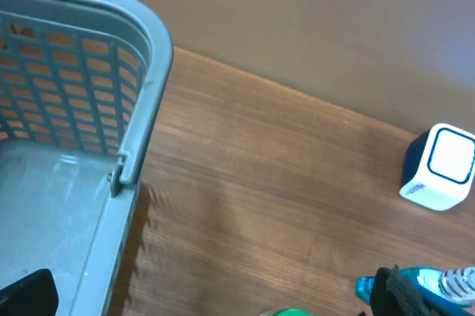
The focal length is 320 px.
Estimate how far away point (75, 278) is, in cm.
40.8
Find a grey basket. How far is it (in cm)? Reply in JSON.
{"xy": [37, 72], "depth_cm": 33.6}
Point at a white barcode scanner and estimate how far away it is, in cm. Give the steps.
Position in the image: (443, 153)
Edges: (426, 207), (453, 125)
Apparent span = sqrt((453 - 426)^2 + (207 - 125)^2) = 86 px
True span ≈ 14.3 cm
Distance from the camera = focal length * true span / apparent span = 320 * 14.3 / 86 = 53.2 cm
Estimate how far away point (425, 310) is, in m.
0.072
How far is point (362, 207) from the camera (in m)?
0.533
